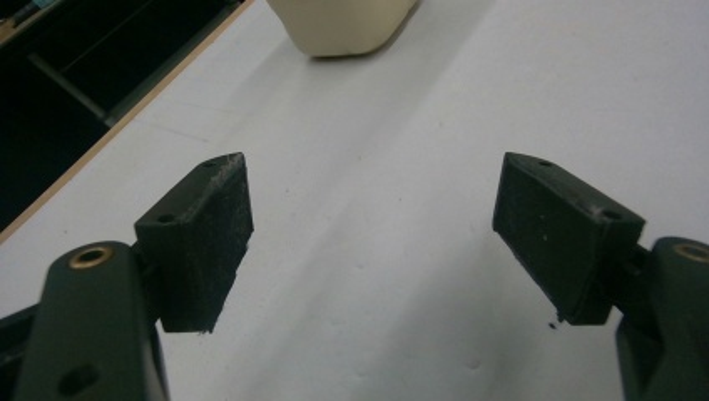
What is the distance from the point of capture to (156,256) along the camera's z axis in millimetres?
74

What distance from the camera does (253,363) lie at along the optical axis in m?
0.14

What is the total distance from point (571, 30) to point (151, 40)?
1708 mm

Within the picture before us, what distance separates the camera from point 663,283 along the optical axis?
6.2 centimetres

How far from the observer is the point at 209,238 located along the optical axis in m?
0.08

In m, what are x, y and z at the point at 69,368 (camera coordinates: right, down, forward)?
(-0.038, 0.022, 0.048)

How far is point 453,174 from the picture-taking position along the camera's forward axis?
0.503ft

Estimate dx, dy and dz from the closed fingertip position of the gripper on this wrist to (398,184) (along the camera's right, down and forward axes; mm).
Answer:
(15, -3, 55)

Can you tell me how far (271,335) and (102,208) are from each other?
209mm

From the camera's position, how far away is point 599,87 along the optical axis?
14.8 cm

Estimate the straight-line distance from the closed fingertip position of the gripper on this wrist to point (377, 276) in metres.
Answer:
0.05

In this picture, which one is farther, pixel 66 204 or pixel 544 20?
pixel 66 204

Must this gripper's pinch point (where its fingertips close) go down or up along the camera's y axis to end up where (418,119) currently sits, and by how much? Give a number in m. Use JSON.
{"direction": "up", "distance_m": 0.037}

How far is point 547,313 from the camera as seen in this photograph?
0.11m

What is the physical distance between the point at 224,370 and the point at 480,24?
220 mm

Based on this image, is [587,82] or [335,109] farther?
[335,109]

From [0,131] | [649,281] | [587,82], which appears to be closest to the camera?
[649,281]

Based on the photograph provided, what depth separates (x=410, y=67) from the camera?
21.2cm

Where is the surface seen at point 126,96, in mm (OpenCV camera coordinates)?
(-916, -422, 1443)

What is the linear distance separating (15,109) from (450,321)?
1.62 m

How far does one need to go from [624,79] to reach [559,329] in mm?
107

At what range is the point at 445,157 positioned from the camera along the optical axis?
0.526 ft

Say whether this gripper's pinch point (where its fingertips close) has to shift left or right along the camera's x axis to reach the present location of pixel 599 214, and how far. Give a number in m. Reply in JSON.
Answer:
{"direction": "right", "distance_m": 0.045}

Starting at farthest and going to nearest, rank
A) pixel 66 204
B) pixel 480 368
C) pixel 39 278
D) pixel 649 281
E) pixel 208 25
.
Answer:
pixel 208 25, pixel 66 204, pixel 39 278, pixel 480 368, pixel 649 281

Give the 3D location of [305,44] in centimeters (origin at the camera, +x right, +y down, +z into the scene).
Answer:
(-3.4, -10.8, 24.8)

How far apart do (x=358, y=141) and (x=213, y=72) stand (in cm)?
22.2

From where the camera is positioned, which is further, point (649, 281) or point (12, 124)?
point (12, 124)
